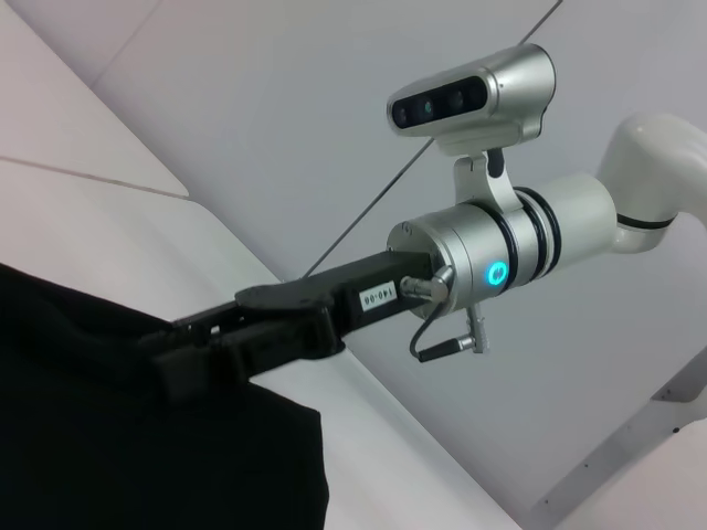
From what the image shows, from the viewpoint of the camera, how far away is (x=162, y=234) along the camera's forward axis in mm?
642

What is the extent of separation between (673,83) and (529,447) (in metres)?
0.45

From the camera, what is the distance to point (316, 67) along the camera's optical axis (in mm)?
838

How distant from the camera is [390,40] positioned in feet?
2.68

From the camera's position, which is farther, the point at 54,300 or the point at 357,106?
the point at 357,106

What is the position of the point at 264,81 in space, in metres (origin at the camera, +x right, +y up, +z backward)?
(-0.102, 0.238, -0.852)

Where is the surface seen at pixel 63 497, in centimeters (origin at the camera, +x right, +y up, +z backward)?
(-11.5, -9.3, -27.6)

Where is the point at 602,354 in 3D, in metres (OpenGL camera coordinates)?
(0.298, -0.099, -0.787)

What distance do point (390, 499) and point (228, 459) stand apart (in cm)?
20.6

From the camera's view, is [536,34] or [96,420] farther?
[536,34]

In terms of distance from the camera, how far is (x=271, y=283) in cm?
79.7

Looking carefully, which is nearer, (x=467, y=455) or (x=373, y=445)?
(x=373, y=445)

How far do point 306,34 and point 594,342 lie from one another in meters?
0.51

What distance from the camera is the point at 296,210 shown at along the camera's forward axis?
85.4cm

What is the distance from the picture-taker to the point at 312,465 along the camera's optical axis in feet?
1.49

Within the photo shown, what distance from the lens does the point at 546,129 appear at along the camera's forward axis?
2.582ft

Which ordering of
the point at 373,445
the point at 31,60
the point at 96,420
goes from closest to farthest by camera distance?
the point at 96,420 < the point at 373,445 < the point at 31,60

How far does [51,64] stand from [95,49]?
0.307 feet

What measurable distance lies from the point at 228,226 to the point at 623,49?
51.4cm

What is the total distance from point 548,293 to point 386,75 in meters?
0.33

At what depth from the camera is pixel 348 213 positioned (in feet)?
2.76

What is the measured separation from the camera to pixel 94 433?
318mm

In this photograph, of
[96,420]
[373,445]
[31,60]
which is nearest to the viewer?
[96,420]
